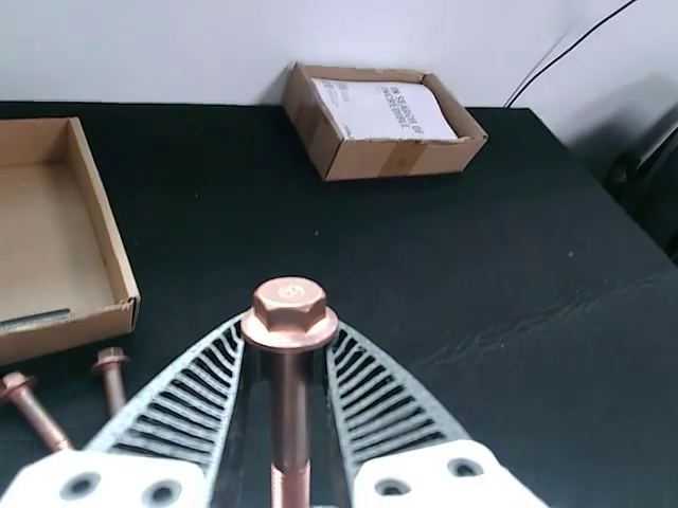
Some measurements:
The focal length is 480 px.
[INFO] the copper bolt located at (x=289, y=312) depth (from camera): 11 centimeters.
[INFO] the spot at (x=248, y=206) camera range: 41 centimeters.
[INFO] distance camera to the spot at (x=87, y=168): 33 centimeters.
